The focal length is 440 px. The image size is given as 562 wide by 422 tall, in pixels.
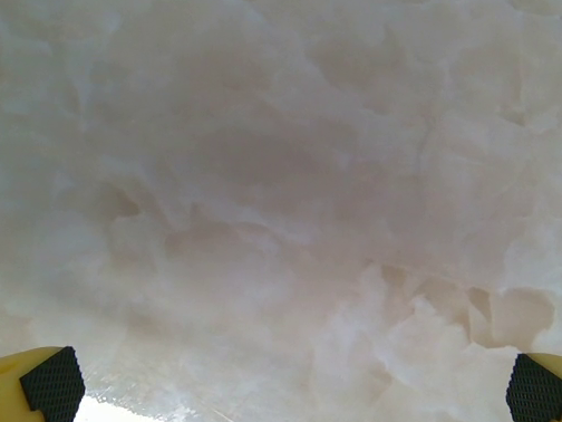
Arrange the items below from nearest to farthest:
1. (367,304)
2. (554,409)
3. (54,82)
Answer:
(554,409), (54,82), (367,304)

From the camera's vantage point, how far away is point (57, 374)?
0.088 meters

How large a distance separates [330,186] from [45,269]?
0.095 meters

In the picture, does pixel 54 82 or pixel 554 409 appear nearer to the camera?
pixel 554 409

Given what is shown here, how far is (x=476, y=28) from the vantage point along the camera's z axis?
16.0 centimetres

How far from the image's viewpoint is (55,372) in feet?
0.286

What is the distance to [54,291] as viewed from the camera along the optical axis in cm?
13.7

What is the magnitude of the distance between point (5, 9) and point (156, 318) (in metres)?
0.105

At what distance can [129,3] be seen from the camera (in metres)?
0.138

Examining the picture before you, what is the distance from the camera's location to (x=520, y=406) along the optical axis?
0.090 meters

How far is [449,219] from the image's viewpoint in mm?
160

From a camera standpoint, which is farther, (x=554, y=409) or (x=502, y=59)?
(x=502, y=59)

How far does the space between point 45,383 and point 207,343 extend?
6.6 cm

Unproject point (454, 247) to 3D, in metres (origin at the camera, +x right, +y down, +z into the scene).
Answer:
(0.064, 0.013, 0.161)

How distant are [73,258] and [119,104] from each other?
0.050 meters

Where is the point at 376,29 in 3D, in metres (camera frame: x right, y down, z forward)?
(0.033, -0.064, 0.153)

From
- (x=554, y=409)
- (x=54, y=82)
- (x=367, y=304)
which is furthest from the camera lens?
(x=367, y=304)

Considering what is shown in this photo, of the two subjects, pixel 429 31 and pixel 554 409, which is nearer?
pixel 554 409

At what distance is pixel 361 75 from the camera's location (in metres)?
0.152

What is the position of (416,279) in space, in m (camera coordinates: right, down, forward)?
(0.049, 0.025, 0.159)

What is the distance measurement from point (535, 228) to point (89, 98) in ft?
0.547

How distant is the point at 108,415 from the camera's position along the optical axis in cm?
14.1

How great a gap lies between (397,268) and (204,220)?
0.070m
